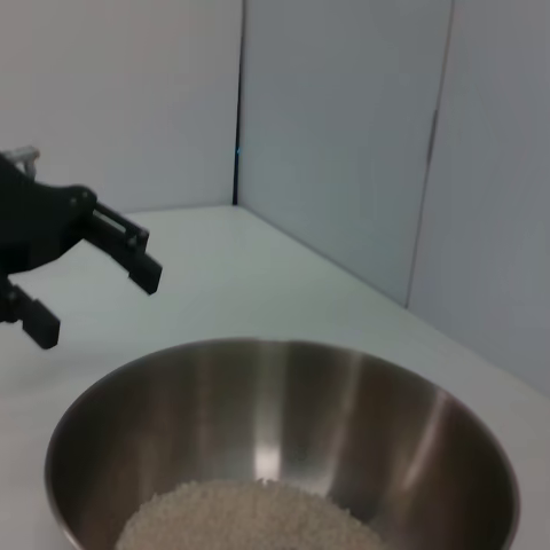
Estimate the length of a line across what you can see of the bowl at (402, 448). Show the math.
Physical size ≈ 21.8 cm
Edge pixels: (49, 444), (499, 444)
Size in pixels = 499 − 49 = 450 px
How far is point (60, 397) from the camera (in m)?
0.524
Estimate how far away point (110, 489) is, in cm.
37.0
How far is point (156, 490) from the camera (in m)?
0.401
